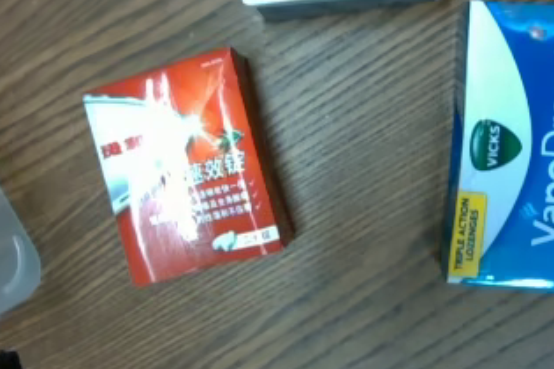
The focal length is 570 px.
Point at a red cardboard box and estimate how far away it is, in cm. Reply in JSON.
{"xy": [178, 141], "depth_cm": 23.7}
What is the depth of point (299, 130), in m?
0.261
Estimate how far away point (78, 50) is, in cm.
27.4
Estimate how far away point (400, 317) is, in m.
0.261
